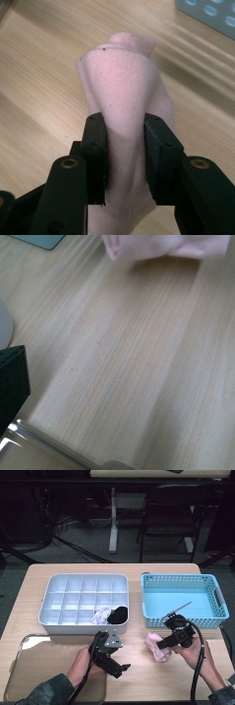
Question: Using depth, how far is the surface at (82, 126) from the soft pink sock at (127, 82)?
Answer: approx. 9 cm

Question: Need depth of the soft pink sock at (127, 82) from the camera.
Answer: approx. 10 cm

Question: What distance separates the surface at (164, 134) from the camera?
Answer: approx. 8 cm

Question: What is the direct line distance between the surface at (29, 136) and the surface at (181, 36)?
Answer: approx. 15 cm

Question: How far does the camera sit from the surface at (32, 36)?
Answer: approx. 19 cm

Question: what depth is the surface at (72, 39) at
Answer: approx. 18 cm

